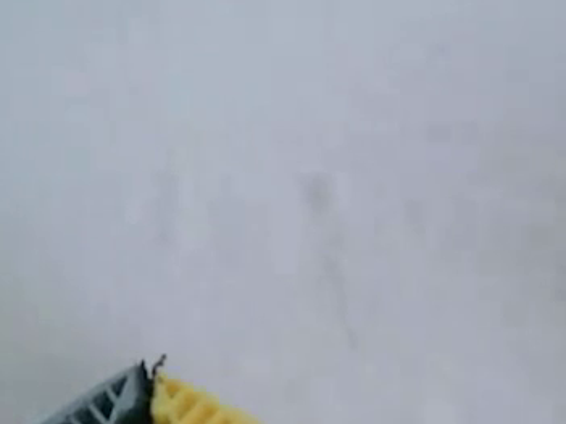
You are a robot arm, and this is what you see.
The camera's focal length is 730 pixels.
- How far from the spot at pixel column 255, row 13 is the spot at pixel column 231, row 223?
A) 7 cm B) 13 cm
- A
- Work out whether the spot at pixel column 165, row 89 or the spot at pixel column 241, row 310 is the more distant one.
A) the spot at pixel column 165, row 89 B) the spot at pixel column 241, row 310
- A
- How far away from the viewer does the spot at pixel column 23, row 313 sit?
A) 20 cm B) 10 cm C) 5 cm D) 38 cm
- A
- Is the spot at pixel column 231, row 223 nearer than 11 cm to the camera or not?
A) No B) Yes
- A
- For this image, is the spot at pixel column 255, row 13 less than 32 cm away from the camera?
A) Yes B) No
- A
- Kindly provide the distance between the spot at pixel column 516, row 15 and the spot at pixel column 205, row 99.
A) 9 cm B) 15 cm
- A
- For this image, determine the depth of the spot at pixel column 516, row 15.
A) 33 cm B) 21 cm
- B
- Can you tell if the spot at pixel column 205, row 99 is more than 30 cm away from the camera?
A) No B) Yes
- A
